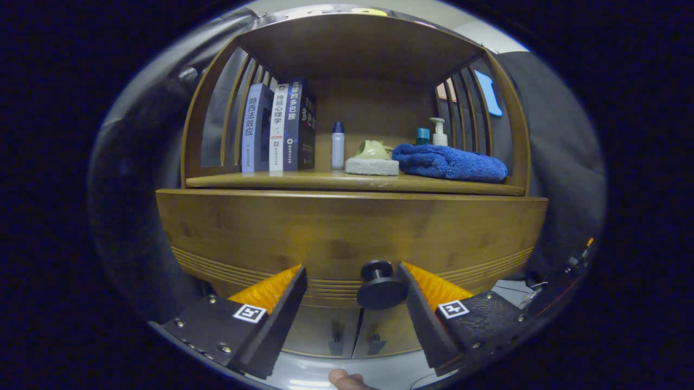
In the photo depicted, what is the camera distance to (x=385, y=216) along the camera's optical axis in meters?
0.146

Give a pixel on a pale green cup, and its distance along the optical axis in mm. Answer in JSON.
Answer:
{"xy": [373, 150], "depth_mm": 230}

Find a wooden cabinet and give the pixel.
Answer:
(217,227)

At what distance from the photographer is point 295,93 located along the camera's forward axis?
31.8cm

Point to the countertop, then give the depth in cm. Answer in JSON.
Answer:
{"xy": [303, 180], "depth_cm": 16.5}

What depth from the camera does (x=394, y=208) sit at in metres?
0.145

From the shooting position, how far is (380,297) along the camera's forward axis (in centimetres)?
11.7

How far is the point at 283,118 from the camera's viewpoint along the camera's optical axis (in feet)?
1.094

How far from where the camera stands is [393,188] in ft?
0.552

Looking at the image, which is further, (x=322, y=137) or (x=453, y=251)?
(x=322, y=137)

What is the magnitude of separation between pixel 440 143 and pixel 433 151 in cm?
24.8

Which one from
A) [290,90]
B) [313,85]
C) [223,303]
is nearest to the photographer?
[223,303]

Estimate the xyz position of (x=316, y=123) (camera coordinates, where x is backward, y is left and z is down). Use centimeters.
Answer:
(-48.9, 10.7, -27.7)

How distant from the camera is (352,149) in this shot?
20.16 inches

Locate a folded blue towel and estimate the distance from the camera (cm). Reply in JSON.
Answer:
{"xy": [450, 161], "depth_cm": 20.2}

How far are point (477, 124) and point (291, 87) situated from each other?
1.454 feet

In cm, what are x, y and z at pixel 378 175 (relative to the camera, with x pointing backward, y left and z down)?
(-22.1, -3.4, -3.9)

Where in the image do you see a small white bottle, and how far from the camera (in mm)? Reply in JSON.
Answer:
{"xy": [338, 145], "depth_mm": 409}

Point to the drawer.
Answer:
[347,233]

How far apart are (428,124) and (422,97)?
120mm

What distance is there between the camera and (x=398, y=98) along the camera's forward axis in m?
0.473

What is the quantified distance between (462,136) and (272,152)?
0.464 metres

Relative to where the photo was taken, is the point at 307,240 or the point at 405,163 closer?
the point at 307,240
